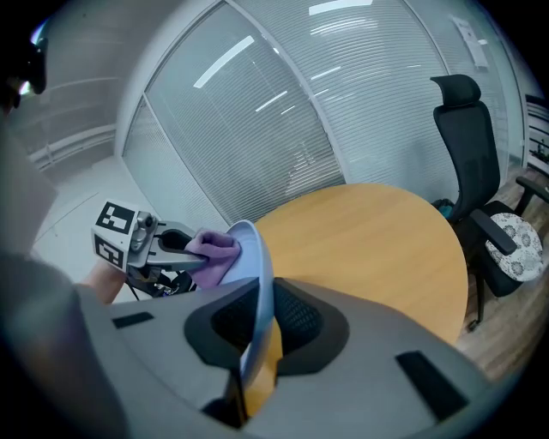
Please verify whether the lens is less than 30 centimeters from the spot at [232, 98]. Nope
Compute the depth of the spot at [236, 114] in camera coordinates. Approx. 70.5 centimeters
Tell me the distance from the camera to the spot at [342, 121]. Approx. 59.7 centimeters
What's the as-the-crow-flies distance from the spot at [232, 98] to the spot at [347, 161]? Approx. 84.6 centimeters
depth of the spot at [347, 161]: Approx. 71.5 centimeters
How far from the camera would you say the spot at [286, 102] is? Approx. 61.4 centimeters
